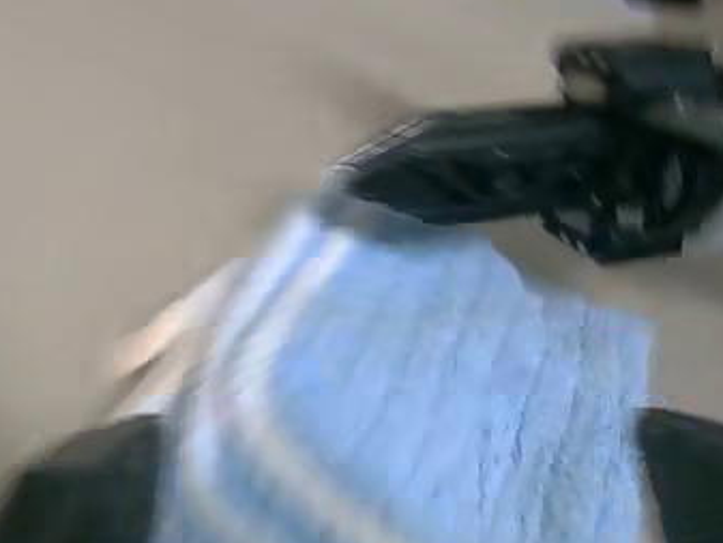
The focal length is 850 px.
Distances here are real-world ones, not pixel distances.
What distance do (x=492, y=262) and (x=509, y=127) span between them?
0.186 feet

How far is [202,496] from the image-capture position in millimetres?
175

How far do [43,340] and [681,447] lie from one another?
0.521 feet

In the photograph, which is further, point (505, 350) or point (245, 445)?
point (505, 350)

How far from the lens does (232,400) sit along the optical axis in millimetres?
194

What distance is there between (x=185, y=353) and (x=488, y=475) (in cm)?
8.1

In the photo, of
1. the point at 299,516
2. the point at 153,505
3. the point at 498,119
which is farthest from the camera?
the point at 498,119

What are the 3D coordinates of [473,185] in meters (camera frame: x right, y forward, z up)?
(0.030, 0.235, 0.023)

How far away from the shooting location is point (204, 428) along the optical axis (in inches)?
7.35

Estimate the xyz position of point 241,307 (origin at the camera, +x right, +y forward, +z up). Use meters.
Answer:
(-0.031, 0.220, -0.010)

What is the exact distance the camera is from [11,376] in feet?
0.632

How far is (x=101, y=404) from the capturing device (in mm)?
196

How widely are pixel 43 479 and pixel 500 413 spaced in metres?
0.170

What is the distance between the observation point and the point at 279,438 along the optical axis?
0.191m

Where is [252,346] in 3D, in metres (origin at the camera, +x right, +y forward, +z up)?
(-0.027, 0.209, -0.019)

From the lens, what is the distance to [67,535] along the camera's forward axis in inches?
2.62

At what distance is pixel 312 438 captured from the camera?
0.639 ft

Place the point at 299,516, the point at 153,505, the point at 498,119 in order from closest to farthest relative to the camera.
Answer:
the point at 153,505
the point at 299,516
the point at 498,119

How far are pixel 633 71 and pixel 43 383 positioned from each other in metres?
0.168

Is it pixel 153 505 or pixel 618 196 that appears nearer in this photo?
pixel 153 505

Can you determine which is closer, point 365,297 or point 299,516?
point 299,516

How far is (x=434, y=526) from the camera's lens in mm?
191

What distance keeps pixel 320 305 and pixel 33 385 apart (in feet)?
0.254
